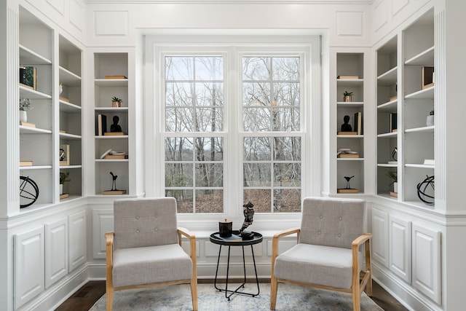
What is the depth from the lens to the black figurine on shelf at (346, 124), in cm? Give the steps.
Opposite edges: (346, 115), (346, 131)
Actual size parallel to the image plane ≈ 19.3 cm
Apparent size = 131 − 115 = 16 px
Focal length ≈ 350 px
Depth = focal length × actual size ÷ apparent size = 350 × 19.3 ÷ 16 = 422.2 cm
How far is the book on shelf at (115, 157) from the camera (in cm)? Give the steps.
Opposite edges: (104, 157), (127, 157)
Actual size parallel to the image plane ≈ 25.9 cm
Apparent size = 127 − 104 = 23 px
Depth = focal length × actual size ÷ apparent size = 350 × 25.9 ÷ 23 = 394.1 cm
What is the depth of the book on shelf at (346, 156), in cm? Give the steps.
Opposite edges: (337, 156), (359, 155)
Actual size parallel to the image plane ≈ 24.7 cm
Apparent size = √((359 − 337)² + (156 − 155)²) = 22 px
Depth = focal length × actual size ÷ apparent size = 350 × 24.7 ÷ 22 = 393.0 cm
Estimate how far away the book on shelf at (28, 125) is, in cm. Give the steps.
Opposite edges: (19, 123), (35, 126)
Actual size parallel to the image plane ≈ 13.1 cm
Apparent size = √((35 − 19)² + (126 − 123)²) = 16 px
Depth = focal length × actual size ÷ apparent size = 350 × 13.1 ÷ 16 = 286.6 cm
